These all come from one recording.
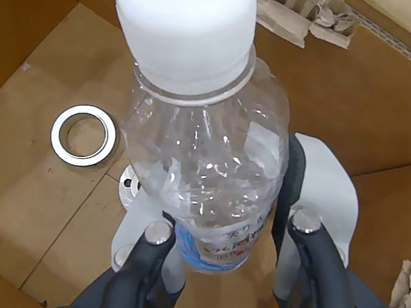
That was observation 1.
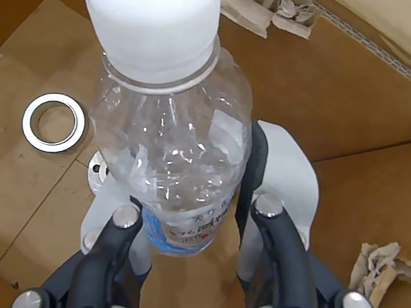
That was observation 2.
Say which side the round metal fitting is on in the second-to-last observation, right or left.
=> left
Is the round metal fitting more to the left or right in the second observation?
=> left
